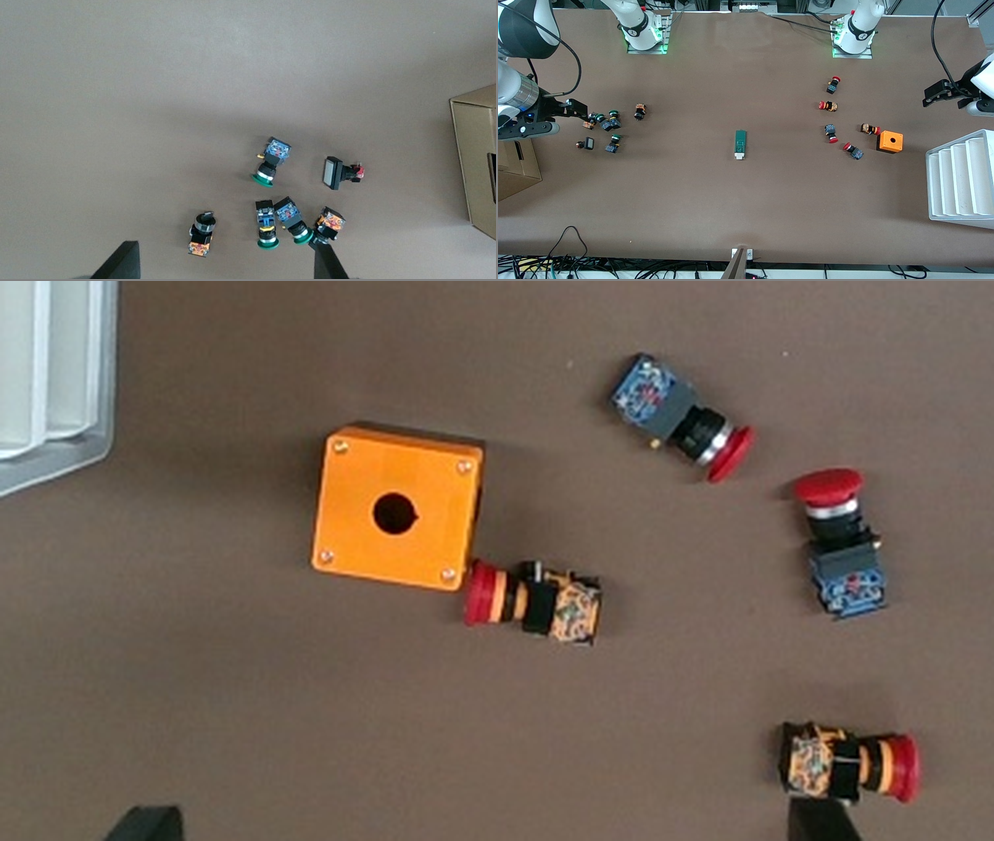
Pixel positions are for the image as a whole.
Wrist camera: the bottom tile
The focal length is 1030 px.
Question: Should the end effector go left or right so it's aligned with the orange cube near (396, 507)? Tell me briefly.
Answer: The orange cube near (396, 507) lies to the gripper's left.

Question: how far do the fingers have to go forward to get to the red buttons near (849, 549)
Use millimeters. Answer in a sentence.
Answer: The approach depth from the fingertips to the red buttons near (849, 549) is about 394 millimeters.

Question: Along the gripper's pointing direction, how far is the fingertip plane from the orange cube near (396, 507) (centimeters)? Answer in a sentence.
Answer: Only counting the approach direction, the orange cube near (396, 507) is forward of the fingertip plane by 36.4 centimeters.

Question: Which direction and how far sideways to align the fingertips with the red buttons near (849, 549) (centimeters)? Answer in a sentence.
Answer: Compared with the fingertips, the red buttons near (849, 549) sits off to the side by 17.0 centimeters right.

